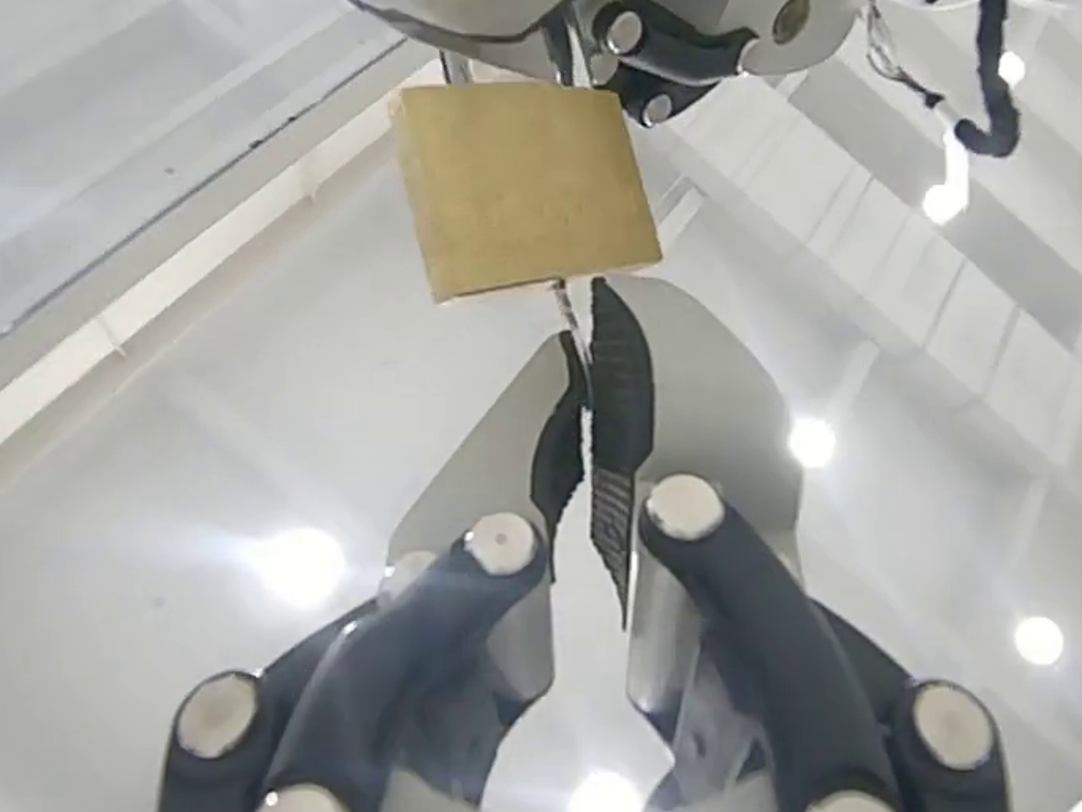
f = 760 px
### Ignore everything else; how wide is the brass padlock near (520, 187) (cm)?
About 4.5 cm, judging by the image.

